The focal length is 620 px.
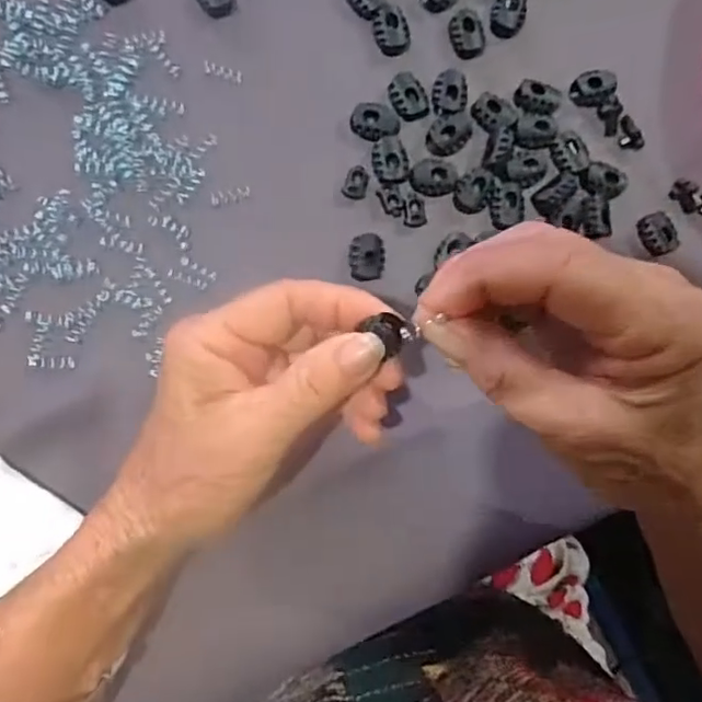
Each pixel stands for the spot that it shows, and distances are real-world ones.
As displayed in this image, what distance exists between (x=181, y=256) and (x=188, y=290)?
0.02 metres

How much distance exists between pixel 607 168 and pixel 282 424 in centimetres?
21.6

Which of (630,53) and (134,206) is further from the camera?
(630,53)

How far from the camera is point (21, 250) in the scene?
0.897ft

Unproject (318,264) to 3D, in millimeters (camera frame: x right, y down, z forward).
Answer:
(-16, -42, 296)

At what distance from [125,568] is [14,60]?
8.98 inches

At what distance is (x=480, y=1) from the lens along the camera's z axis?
31.2 cm

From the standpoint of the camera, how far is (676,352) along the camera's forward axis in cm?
17.9

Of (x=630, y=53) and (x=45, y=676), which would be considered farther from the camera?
(x=630, y=53)

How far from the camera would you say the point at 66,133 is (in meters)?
0.28

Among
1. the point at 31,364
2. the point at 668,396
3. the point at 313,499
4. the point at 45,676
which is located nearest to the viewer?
the point at 668,396

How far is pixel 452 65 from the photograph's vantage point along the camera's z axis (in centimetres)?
31.1

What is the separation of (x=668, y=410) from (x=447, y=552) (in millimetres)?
143

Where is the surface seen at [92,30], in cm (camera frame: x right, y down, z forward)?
(-12.0, -14.9, 28.2)

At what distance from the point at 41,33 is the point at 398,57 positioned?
6.62 inches

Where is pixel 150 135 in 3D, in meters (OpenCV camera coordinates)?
(-0.093, -0.100, 0.283)

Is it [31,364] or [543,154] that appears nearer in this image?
[31,364]

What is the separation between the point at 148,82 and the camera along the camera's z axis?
0.936ft

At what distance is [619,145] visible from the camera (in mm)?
325

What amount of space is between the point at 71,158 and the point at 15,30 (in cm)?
6.4

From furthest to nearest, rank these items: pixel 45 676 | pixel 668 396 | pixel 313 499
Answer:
pixel 313 499
pixel 45 676
pixel 668 396

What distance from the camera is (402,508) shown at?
0.30m

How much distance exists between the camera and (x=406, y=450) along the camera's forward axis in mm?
301
